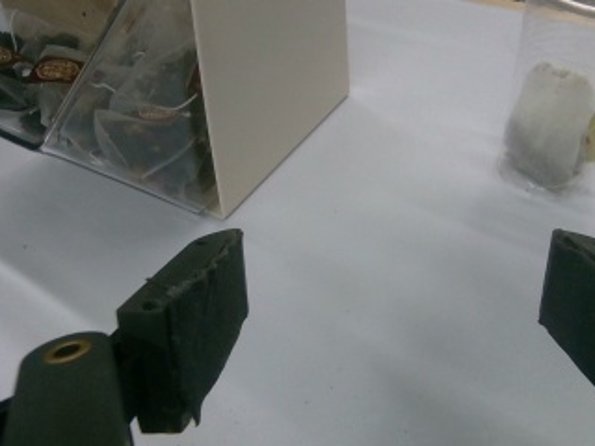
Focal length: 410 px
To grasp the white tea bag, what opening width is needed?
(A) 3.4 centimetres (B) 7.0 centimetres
(A) 3.4 centimetres
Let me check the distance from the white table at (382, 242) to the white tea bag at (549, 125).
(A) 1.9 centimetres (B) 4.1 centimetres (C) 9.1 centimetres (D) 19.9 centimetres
(C) 9.1 centimetres
